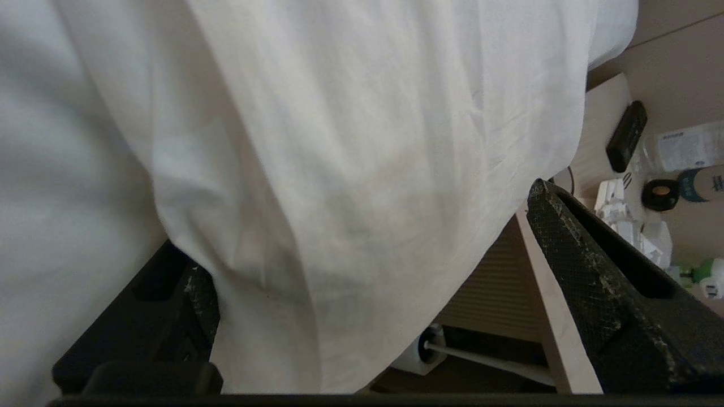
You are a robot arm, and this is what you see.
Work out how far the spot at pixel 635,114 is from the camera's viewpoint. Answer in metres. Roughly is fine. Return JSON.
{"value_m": 0.59}
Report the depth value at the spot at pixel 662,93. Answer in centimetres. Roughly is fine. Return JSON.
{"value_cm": 60}
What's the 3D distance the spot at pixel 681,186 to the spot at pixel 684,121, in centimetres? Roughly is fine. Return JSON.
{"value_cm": 11}
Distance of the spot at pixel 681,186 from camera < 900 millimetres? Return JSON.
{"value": true}
